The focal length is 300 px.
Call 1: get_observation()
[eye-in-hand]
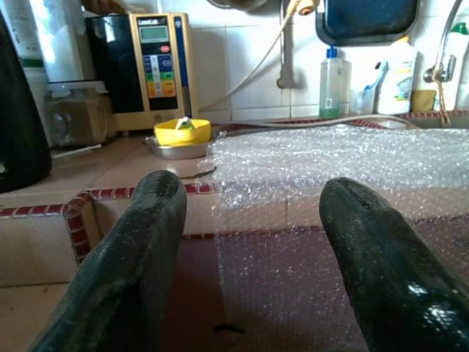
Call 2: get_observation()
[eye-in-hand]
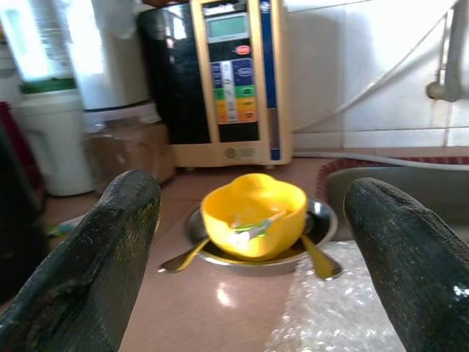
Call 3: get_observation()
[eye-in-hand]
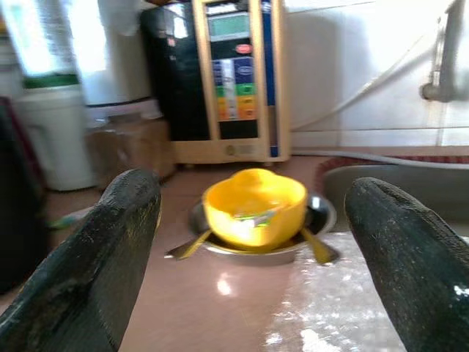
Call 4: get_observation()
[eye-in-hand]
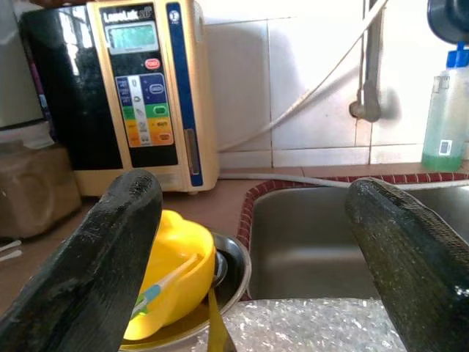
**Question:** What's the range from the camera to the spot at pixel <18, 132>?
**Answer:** Close to 14.4 inches.

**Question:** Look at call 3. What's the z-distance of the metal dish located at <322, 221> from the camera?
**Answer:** It's about 12.4 inches away.

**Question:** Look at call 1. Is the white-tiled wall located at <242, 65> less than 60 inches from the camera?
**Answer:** yes

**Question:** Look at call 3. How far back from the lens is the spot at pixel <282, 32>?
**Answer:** The depth is 18.1 inches.

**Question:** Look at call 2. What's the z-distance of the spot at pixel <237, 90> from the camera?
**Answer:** Its depth is about 18.9 inches.

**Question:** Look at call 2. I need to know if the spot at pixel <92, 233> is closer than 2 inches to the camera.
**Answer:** no

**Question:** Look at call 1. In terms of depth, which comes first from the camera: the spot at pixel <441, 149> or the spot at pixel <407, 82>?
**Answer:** It's the spot at pixel <441, 149>.

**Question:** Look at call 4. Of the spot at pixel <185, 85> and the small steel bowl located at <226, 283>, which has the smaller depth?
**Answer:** It looks like the small steel bowl located at <226, 283> is nearer.

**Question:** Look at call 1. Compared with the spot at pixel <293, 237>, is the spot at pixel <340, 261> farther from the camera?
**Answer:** no

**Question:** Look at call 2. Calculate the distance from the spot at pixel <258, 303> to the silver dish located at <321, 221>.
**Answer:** ~4.6 inches

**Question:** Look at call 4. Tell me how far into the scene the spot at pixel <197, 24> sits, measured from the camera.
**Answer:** Estimated at 15.9 inches.

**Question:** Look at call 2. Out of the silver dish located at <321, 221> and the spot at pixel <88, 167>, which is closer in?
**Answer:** The silver dish located at <321, 221>, I think.

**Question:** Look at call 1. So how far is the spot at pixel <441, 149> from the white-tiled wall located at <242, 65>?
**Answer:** ~24.2 inches

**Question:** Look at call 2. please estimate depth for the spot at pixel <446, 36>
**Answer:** Looks like 19.8 inches.

